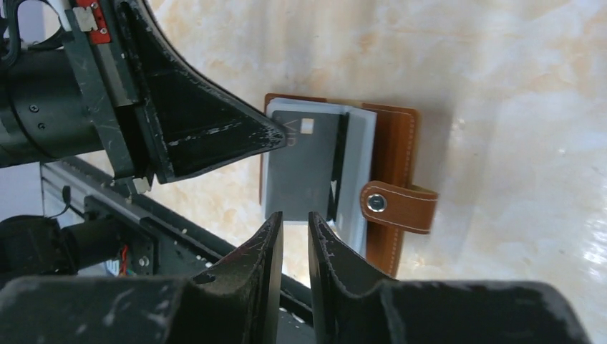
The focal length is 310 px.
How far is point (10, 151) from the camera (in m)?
0.153
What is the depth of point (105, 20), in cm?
13.7
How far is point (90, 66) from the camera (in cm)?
14.0
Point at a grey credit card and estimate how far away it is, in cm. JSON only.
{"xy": [298, 168], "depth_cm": 23.3}
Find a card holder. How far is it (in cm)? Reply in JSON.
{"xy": [397, 203], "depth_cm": 16.3}
